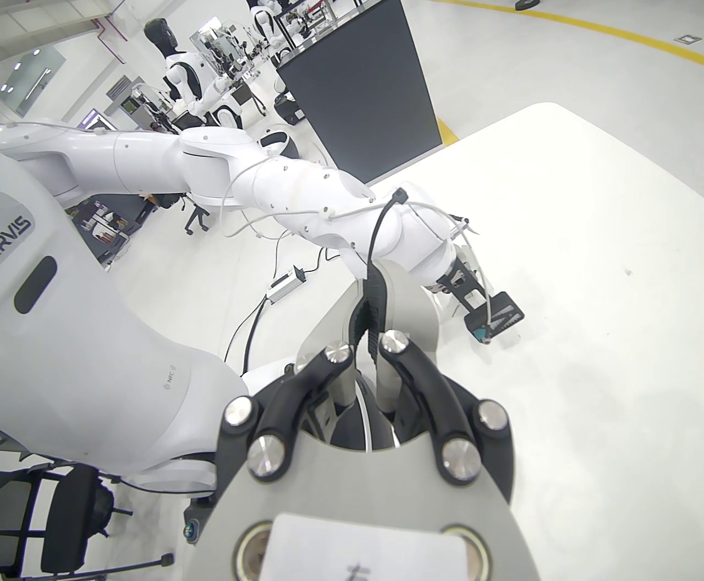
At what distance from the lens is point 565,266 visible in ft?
1.403

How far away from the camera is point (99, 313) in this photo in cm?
32.4

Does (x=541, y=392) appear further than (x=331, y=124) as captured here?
No

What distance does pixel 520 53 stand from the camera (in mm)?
2151

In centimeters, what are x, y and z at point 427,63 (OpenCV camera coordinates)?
(70.5, -235.0, 285.2)

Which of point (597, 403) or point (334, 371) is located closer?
point (334, 371)

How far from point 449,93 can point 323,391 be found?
2871mm

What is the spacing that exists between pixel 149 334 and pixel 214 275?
7.119ft

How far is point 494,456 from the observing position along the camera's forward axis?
2.46 inches

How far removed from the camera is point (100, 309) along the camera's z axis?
0.326 m

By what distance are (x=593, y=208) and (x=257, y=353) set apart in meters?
1.660

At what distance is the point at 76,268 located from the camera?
0.292 metres

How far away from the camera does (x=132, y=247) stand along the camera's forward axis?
4.002 m

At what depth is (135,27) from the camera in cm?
390.9

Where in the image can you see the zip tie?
[375, 233]

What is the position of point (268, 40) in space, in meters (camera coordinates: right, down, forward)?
(-1.052, -2.628, 2.802)

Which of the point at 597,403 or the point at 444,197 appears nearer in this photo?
the point at 597,403

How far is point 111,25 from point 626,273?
23.593 feet
